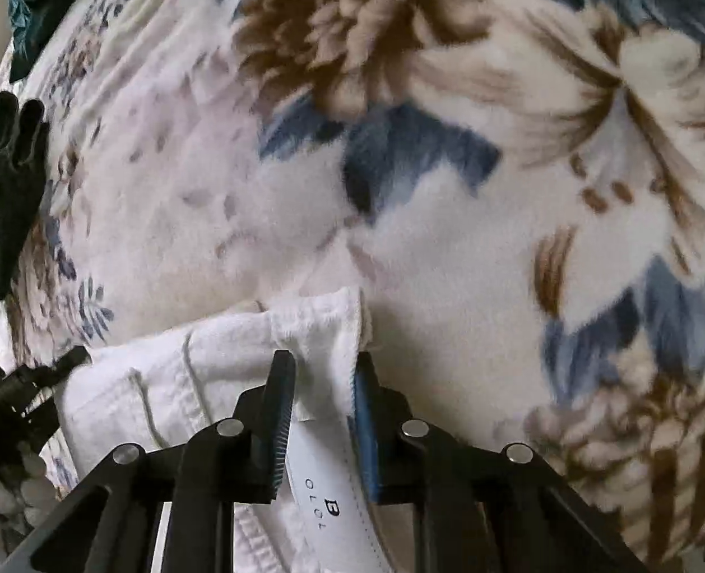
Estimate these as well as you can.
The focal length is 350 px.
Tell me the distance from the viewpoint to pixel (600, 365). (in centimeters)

9.4

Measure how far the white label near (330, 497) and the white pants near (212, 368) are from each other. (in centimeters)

7.6

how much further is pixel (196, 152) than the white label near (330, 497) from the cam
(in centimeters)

4.4

